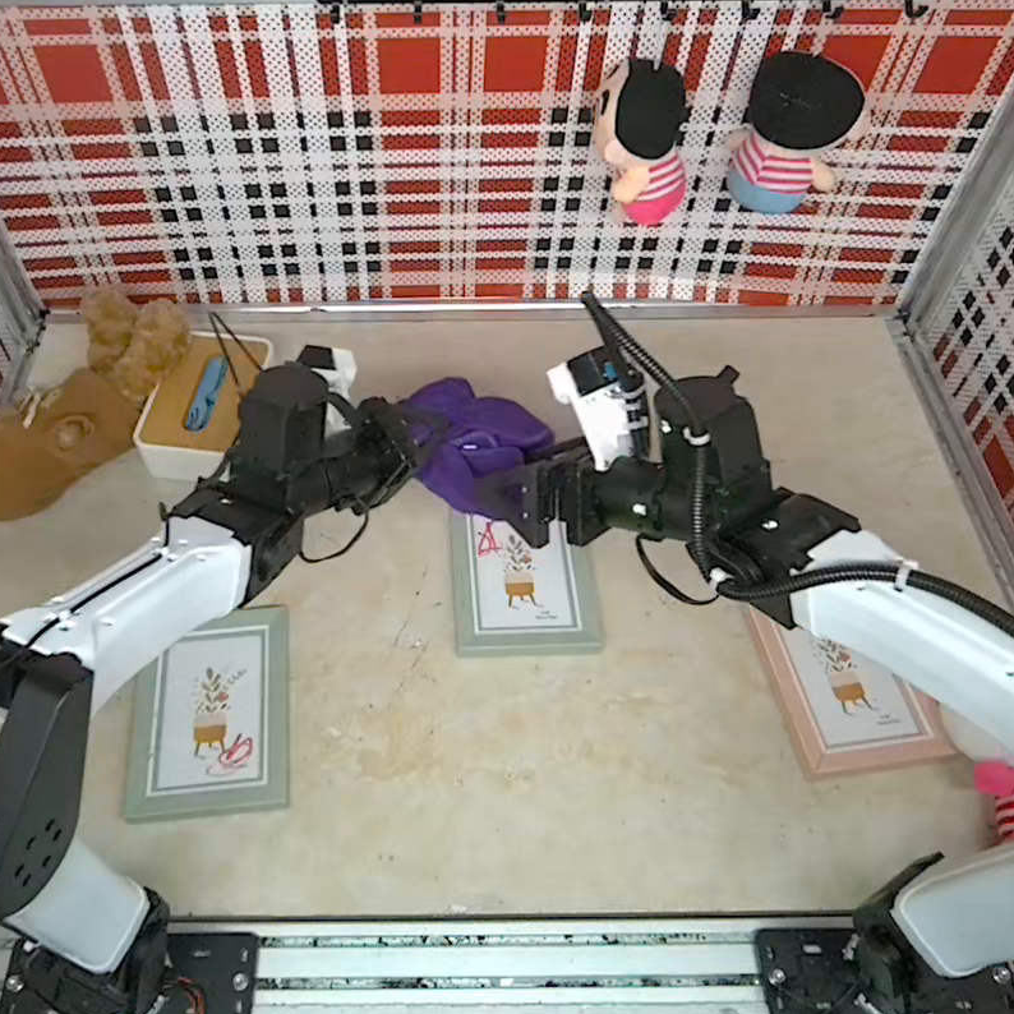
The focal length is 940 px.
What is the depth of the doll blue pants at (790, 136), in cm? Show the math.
Opposite edges: (766, 213), (815, 58)
True span ≈ 16.3 cm
Span in pixels = √((815 − 766)² + (213 − 58)²) = 163 px
Distance = focal length × true span ÷ span in pixels = 940 × 16.3 ÷ 163 = 94.0 cm
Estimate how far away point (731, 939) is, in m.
0.78
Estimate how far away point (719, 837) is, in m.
0.84
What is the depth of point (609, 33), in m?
0.99
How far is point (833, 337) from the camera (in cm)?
122.6
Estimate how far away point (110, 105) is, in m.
1.05
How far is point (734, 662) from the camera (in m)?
0.94
